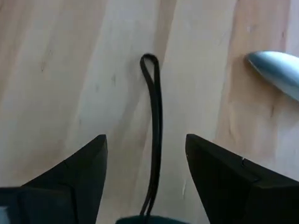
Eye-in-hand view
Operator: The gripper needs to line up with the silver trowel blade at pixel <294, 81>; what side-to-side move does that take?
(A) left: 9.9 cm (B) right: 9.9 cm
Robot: (B) right: 9.9 cm
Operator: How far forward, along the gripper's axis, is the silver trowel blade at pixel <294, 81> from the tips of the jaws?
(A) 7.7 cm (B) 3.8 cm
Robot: (B) 3.8 cm
